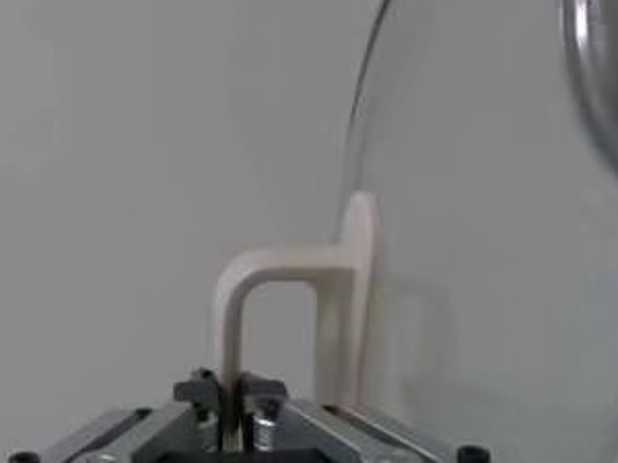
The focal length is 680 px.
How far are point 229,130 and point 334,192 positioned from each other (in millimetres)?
97

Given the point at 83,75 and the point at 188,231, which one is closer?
the point at 83,75

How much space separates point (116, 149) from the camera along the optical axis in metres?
0.53

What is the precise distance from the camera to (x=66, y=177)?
532mm

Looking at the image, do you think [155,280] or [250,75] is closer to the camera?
[250,75]

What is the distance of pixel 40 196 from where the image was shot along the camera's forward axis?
0.54 meters

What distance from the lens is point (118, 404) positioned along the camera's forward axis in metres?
0.59

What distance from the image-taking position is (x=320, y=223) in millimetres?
560

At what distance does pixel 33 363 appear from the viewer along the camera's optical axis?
57.1 cm

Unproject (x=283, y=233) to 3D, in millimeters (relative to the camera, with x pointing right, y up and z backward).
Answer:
(-23, -2, -561)

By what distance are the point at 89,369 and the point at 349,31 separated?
0.36m

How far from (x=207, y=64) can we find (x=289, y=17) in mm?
72

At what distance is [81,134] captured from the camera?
1.721 ft

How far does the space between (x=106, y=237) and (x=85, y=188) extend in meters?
0.04

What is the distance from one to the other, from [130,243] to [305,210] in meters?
0.15

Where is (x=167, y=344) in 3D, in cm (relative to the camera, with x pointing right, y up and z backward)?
(-12.3, -9.8, -57.7)

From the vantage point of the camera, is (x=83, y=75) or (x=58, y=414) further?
(x=58, y=414)

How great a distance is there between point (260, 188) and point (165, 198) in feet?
0.25

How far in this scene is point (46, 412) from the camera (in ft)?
1.91

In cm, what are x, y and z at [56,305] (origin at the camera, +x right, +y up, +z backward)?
(-21.8, -6.4, -56.0)

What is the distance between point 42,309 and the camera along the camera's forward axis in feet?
1.83
